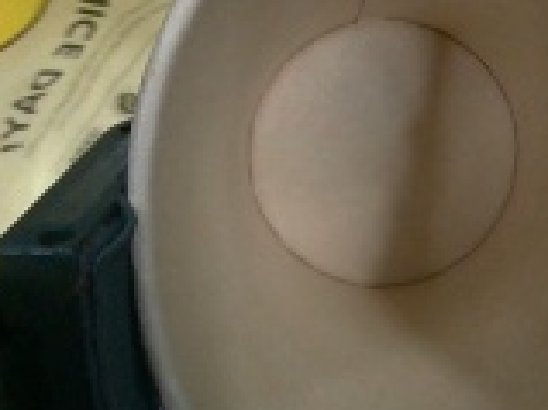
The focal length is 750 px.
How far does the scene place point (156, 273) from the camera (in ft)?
0.252

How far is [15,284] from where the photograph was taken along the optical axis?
7.0 cm

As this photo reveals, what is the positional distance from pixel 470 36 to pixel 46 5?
0.211 m

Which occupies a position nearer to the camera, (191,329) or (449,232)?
(191,329)

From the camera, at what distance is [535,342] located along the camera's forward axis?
102 mm

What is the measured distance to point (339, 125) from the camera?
139 mm

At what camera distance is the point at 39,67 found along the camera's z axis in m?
0.304

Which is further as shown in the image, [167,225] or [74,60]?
[74,60]

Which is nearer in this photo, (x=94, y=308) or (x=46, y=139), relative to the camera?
(x=94, y=308)

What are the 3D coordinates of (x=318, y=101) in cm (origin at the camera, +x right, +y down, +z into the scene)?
(0.8, -1.9, 13.7)

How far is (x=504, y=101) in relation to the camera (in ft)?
0.434

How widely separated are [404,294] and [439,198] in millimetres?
19

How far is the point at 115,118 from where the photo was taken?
343 millimetres

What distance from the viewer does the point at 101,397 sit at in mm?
73

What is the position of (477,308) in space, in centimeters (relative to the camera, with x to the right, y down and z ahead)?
(3.4, 1.7, 12.3)

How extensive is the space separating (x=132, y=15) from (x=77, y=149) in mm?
65

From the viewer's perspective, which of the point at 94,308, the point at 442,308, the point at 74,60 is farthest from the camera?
the point at 74,60

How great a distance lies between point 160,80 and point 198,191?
0.025 metres

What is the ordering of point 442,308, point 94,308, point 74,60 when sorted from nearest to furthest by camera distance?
point 94,308 → point 442,308 → point 74,60

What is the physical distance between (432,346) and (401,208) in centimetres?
3.3

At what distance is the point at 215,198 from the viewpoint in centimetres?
10.2

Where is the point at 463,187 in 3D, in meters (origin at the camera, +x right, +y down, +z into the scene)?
(0.037, -0.003, 0.141)

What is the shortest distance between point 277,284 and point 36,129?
224 mm
